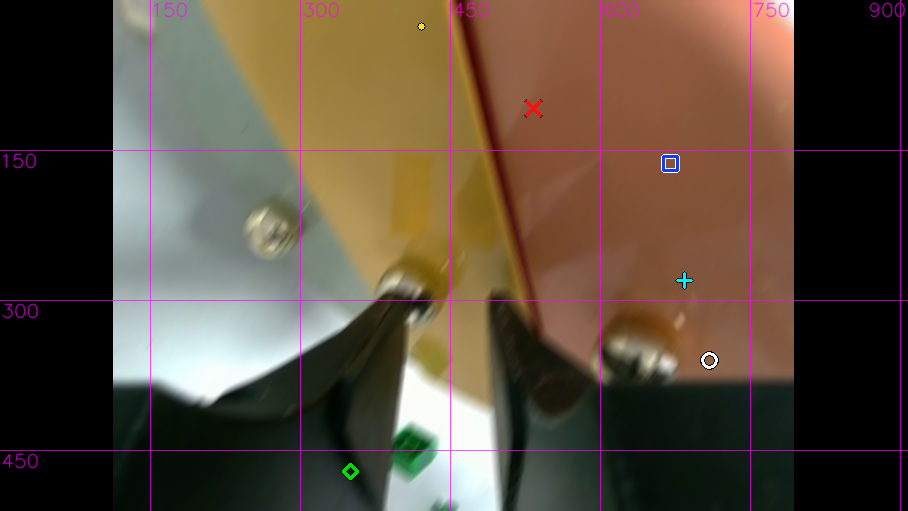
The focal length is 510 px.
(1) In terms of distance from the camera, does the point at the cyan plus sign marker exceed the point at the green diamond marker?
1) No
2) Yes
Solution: 2)
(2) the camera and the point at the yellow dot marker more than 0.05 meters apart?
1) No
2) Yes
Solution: 2)
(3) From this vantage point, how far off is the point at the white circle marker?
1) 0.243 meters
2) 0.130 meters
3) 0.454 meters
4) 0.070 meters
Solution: 2)
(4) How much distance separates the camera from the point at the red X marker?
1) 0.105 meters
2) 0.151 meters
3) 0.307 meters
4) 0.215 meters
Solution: 1)
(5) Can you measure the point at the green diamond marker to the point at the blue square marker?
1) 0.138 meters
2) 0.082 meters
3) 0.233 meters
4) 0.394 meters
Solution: 2)
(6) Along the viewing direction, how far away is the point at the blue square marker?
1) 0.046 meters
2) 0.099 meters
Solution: 2)
